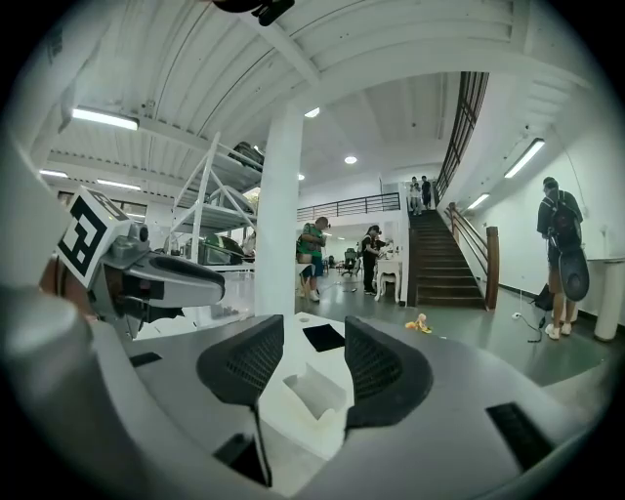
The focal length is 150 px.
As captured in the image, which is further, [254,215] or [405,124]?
[405,124]

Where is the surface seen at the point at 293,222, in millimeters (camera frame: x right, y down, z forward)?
(-169, -185, 1191)

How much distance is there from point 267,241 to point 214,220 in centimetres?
68.5

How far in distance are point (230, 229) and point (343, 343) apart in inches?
69.64

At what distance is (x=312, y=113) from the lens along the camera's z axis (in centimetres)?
366.8

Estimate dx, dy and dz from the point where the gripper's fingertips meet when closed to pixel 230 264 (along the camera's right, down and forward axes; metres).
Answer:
(-0.631, 0.096, 0.936)

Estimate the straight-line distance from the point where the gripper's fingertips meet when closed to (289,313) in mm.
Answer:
1162

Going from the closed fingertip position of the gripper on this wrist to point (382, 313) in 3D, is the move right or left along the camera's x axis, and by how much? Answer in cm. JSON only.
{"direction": "right", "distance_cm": 101.0}

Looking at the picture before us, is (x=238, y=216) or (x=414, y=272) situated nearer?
(x=238, y=216)

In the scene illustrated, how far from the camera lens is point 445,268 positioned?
2.396m

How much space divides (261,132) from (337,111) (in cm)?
361.3

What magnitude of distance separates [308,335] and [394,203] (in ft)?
21.094

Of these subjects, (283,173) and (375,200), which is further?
(375,200)

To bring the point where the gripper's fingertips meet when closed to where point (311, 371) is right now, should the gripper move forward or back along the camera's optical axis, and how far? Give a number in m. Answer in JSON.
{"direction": "forward", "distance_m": 0.261}

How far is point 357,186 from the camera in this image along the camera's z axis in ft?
21.655

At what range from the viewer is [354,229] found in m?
6.479

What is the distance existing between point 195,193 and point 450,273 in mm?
4342

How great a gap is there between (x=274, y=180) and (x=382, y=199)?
5962 millimetres

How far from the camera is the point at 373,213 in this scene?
19.865 feet

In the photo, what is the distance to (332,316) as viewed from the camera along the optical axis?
6.487 ft

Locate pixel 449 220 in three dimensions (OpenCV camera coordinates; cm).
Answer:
(391.1, -70.8, 336.3)

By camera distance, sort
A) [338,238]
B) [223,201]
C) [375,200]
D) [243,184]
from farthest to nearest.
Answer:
[338,238] > [375,200] > [243,184] > [223,201]

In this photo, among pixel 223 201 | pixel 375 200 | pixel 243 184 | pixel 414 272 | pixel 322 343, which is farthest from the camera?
pixel 375 200

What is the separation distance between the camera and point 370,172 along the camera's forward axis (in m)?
6.252

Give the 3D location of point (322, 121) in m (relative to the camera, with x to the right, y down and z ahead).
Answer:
(0.283, -4.085, 4.071)

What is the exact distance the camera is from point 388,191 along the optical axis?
5.849 meters

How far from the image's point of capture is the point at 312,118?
3.945m
